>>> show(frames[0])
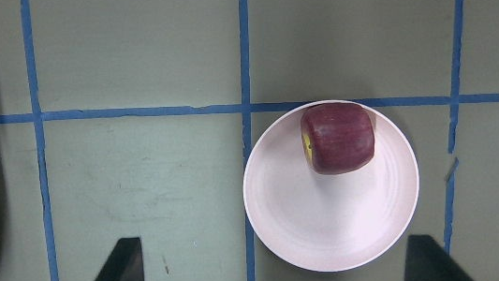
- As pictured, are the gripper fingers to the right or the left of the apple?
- Left
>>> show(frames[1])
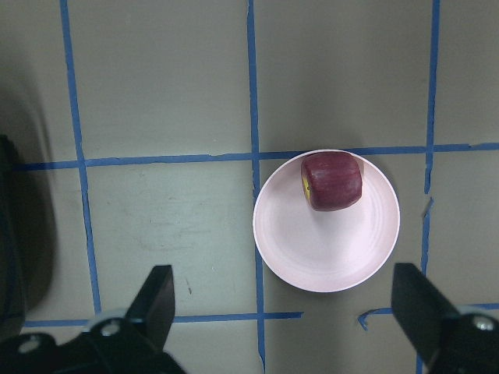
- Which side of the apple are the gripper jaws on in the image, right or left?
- Left
